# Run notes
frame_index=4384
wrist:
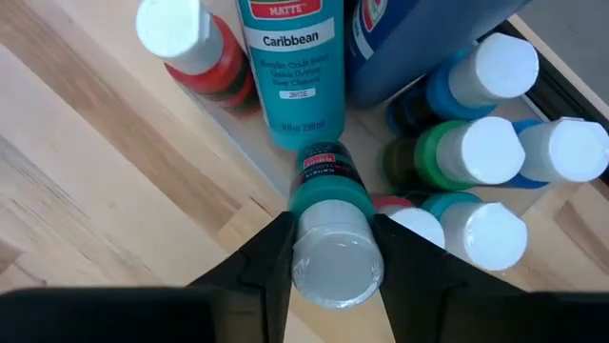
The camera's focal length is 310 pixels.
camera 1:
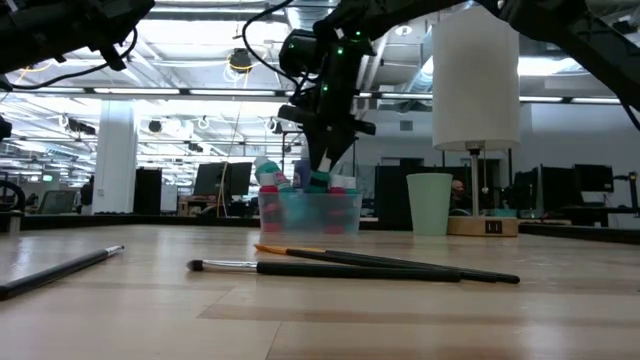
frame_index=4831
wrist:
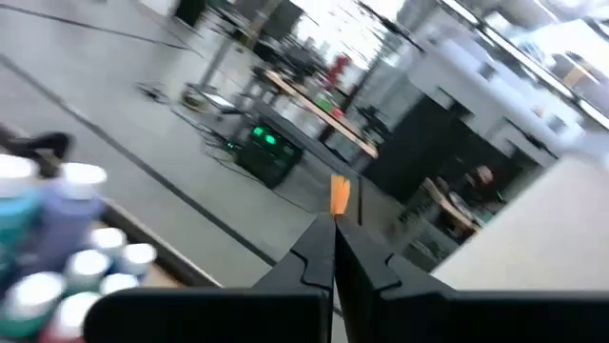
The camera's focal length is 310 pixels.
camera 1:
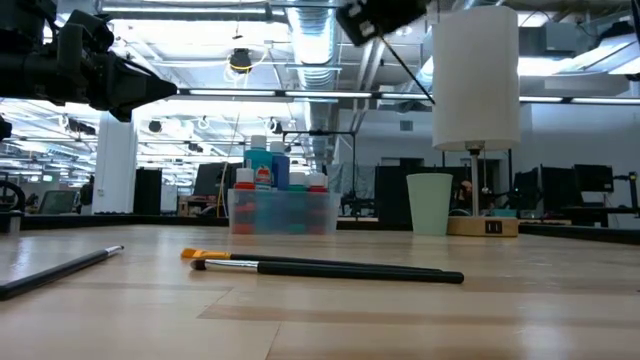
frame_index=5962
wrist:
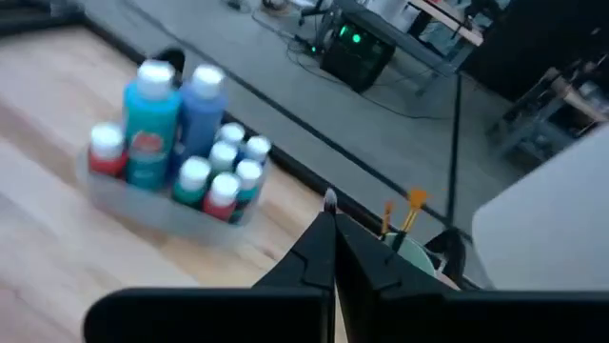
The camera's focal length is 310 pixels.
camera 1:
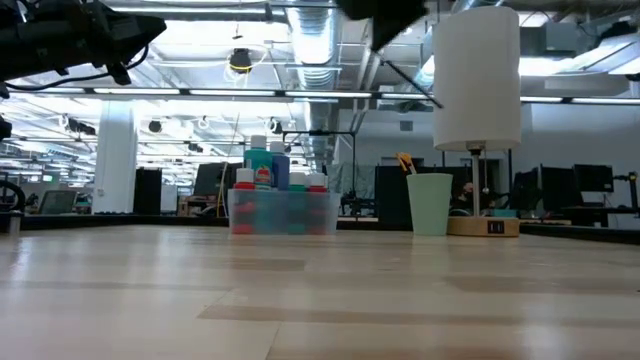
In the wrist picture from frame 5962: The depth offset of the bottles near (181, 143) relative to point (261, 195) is -112 millimetres.
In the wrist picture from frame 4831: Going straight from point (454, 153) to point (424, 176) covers 430 millimetres.
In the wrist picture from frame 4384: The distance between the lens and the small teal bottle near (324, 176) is 113 millimetres.
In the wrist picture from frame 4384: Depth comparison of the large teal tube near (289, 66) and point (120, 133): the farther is point (120, 133).
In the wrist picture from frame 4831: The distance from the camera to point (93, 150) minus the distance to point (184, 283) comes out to 1417 millimetres.
